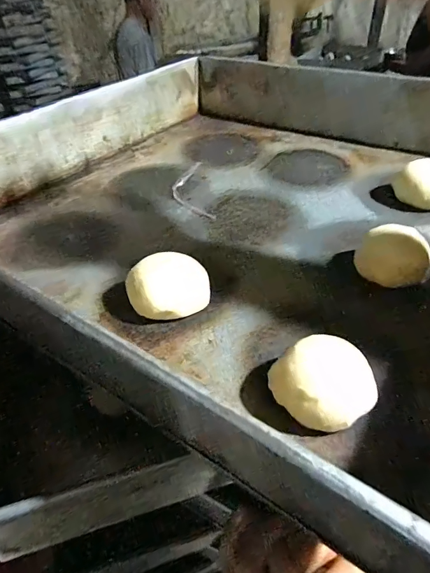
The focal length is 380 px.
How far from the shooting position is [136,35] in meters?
1.969

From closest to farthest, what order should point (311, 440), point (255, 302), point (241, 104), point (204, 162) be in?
point (311, 440) < point (255, 302) < point (204, 162) < point (241, 104)

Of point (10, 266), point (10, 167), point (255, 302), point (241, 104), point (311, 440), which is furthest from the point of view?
point (241, 104)

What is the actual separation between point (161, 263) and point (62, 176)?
21.8cm

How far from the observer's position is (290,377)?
183 mm

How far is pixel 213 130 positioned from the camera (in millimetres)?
498

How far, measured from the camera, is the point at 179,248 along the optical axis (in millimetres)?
305

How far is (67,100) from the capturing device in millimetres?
378

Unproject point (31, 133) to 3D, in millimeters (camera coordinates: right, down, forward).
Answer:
(-171, -143, 359)

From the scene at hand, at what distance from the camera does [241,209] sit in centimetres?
35.2

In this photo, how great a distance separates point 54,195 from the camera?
385mm

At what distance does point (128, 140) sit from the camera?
1.490ft

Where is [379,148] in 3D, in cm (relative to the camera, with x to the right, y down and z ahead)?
(18.4, -15.4, 42.6)

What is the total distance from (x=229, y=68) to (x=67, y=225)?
310 millimetres

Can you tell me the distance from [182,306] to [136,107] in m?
0.306

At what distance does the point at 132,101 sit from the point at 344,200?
26.5 cm

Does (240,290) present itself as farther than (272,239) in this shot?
No

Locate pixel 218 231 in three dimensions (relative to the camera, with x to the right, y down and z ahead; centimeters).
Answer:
(0.3, -4.7, 32.4)

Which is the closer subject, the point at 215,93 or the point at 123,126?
the point at 123,126

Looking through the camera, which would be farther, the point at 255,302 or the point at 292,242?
the point at 292,242

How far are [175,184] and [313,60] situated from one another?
215 millimetres

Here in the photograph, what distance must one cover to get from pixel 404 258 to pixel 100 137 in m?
0.335

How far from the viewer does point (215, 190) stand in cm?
38.2
